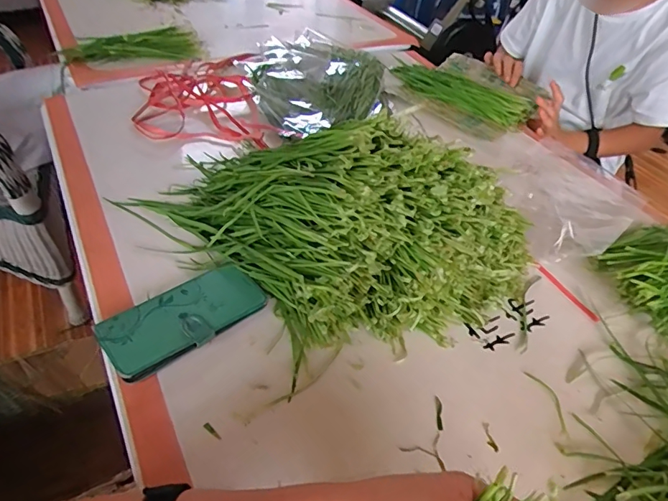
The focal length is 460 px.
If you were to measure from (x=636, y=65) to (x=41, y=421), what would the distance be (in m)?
1.399

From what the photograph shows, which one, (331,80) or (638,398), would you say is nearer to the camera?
(638,398)

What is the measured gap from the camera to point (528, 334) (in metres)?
0.515

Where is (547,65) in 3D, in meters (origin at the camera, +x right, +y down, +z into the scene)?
(0.489, -0.424, 1.061)

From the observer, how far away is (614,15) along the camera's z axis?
91.5cm

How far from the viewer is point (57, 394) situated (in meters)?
0.950

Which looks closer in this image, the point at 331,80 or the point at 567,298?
the point at 567,298

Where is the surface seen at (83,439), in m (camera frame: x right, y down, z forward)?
(-0.543, 0.411, 1.006)

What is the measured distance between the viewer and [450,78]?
0.926 meters

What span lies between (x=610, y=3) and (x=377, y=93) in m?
0.489

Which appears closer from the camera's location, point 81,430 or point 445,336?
point 445,336

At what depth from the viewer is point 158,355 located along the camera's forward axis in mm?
437

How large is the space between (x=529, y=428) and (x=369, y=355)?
0.537 feet

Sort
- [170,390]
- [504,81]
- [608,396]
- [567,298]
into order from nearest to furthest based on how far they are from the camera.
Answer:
[170,390], [608,396], [567,298], [504,81]

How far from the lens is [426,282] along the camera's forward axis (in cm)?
48.8

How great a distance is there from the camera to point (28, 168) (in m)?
1.096

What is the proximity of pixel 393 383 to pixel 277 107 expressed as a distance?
1.710 ft

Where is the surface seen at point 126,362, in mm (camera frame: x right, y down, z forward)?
(-192, 104, 430)

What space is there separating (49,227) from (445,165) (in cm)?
96.4

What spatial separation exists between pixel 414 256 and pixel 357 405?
0.163 metres

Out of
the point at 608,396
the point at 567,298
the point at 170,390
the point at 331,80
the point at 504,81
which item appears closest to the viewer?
the point at 170,390

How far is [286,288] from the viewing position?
1.608 ft

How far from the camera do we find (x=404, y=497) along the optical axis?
0.278 m
